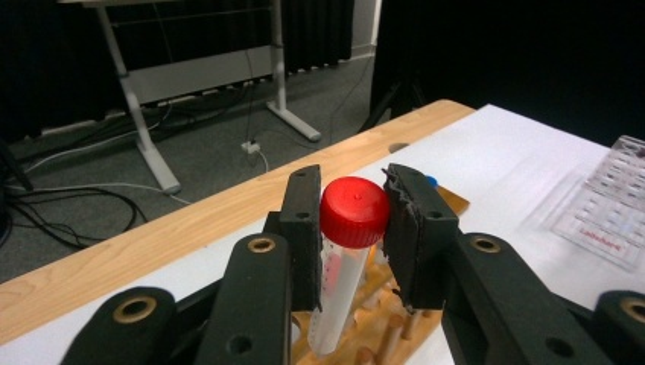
**Question:** What's the camera depth reading for the spot at (171, 29) (meters)?
**Answer:** Roughly 1.73 m

**Question:** Depth to the red cap at (353, 213), please. Answer in meters.
**Answer:** Roughly 0.09 m

**Question:** Check whether the distance from the camera to the spot at (75, 120) is below 0.96 m.
**Answer:** No

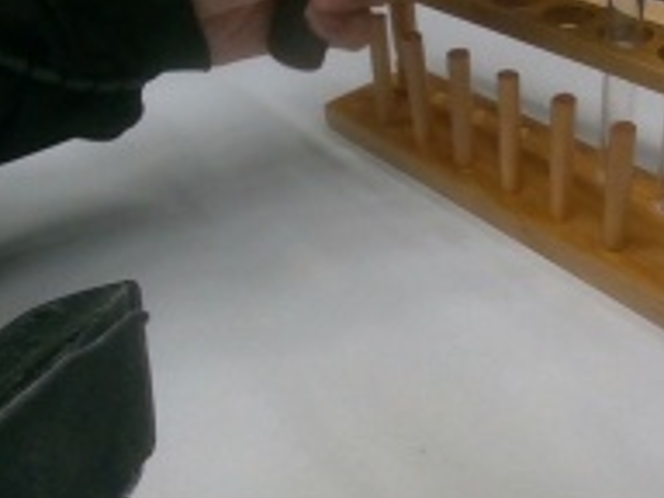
**Question:** What's the camera depth reading for the wooden rack at (572, 150) (meters)?
**Answer:** Roughly 0.30 m

**Question:** Depth to the spot at (548, 444), please. Answer in meters.
**Answer:** Roughly 0.25 m

**Question:** Check whether the distance from the camera to the spot at (261, 281) is below 0.8 m.
**Answer:** Yes

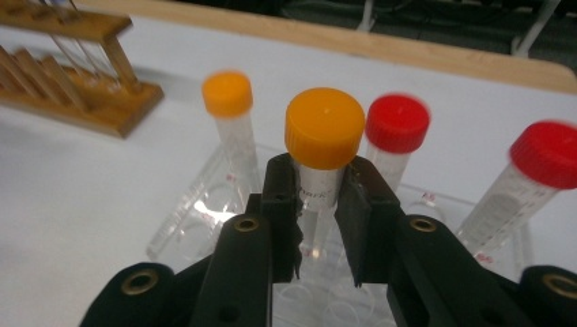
**Question:** What's the camera depth reading for the rack at (204, 218) (meters)?
**Answer:** Roughly 0.22 m

**Question:** Depth to the spot at (377, 224), please. Answer in meters.
**Answer:** Roughly 0.07 m

**Question:** Check whether the distance from the camera to the spot at (521, 150) is below 0.046 m.
**Answer:** No

